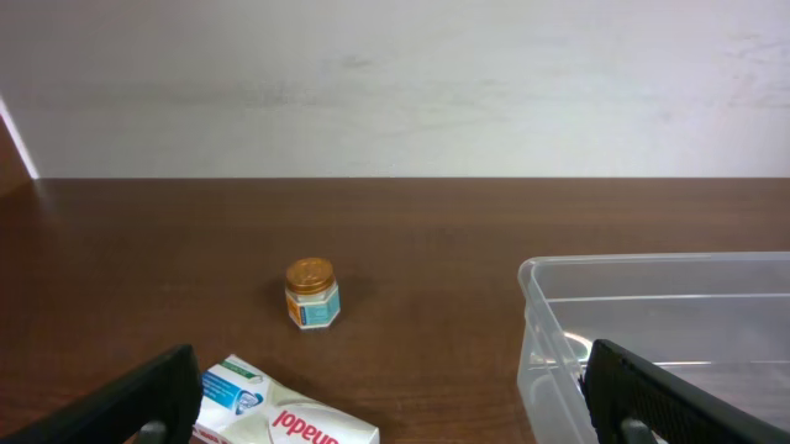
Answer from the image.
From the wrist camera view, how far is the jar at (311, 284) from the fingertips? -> Straight-line range from the fingertips to the jar at (311, 284): 23.9cm.
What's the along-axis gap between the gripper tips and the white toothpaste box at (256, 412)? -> The gripper's remaining advance to be level with the white toothpaste box at (256, 412) is 9.4cm.
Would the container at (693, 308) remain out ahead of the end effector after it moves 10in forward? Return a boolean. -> False
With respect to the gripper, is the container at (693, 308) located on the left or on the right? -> Compared with the jaws, the container at (693, 308) is off to the right.
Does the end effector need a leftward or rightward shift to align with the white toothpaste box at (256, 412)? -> Aligning the TCP with the white toothpaste box at (256, 412) requires a shift to the left.
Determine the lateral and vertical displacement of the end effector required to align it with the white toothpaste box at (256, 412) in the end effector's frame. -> Aligning the claw with the white toothpaste box at (256, 412) in the gripper's own frame takes 8.4cm to the left and 13.5cm down.
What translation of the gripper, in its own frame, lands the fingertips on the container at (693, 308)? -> Using the gripper's own axes, the move from the fingertips to the container at (693, 308) is 21.7cm to the right, 11.1cm down and 16.2cm forward.
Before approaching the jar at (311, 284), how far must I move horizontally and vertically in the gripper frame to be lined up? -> The in-plane displacement from the gripper axis to the jar at (311, 284) amounts to 6.8cm to the left and 11.5cm down.
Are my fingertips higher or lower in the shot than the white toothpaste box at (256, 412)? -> The fingertips are higher in the shot.
